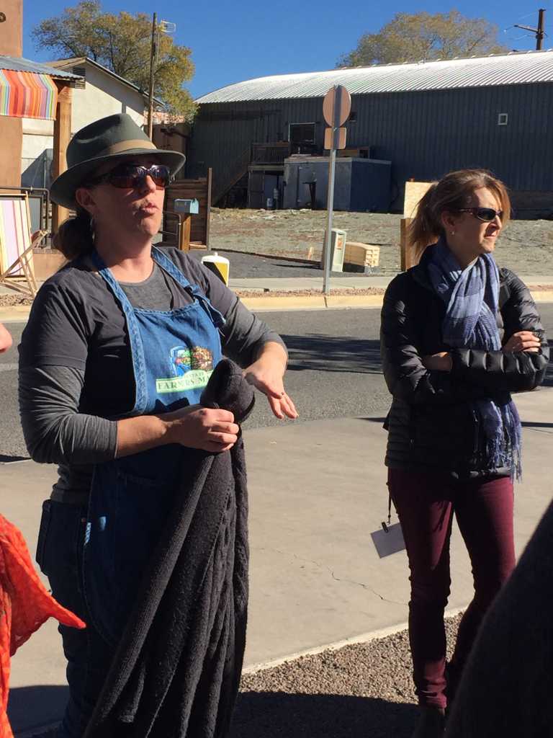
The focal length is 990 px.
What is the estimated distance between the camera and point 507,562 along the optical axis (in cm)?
324

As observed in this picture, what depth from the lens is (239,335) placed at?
2.76m

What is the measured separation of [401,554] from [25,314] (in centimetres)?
890

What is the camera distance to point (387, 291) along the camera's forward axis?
338 centimetres

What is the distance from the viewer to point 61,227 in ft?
8.34

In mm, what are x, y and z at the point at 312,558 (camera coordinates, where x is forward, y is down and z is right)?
(4828, 927, 178)

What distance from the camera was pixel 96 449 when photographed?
229cm

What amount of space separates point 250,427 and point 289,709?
4.44m

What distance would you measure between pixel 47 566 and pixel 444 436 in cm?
139

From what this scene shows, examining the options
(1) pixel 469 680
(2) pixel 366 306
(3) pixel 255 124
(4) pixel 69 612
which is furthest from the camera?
(3) pixel 255 124

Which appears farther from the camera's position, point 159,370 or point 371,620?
point 371,620

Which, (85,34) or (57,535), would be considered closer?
(57,535)

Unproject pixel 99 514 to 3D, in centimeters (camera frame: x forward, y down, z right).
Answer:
(235, 34, -42)

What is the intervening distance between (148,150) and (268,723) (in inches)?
78.6

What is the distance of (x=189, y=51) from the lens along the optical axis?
2901 inches

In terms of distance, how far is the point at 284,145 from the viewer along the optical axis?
181 ft

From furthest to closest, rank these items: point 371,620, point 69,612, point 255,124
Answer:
point 255,124
point 371,620
point 69,612

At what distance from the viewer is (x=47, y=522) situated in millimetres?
2504

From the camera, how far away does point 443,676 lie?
130 inches

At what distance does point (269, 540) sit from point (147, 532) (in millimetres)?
2757

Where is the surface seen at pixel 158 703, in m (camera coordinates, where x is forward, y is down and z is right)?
(2.29, 0.77, -0.28)

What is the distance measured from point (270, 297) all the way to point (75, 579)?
13.0 metres

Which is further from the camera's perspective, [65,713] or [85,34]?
[85,34]
